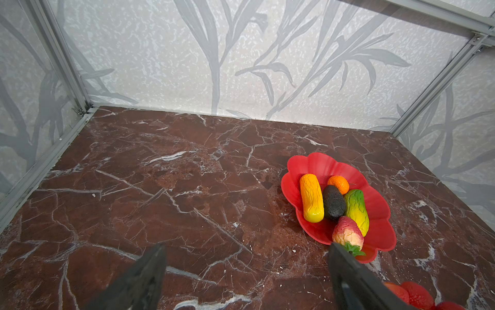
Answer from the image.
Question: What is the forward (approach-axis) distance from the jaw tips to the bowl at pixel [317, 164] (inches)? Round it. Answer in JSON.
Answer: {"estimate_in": 14}

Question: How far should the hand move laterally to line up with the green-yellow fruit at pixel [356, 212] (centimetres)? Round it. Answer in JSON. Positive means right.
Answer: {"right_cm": 24}

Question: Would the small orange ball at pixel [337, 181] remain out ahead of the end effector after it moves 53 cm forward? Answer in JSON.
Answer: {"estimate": false}

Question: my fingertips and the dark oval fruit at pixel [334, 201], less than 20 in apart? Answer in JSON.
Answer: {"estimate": true}

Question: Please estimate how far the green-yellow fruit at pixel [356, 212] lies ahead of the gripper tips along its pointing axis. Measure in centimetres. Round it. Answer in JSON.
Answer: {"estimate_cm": 22}

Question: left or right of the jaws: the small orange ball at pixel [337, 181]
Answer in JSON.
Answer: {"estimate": "right"}

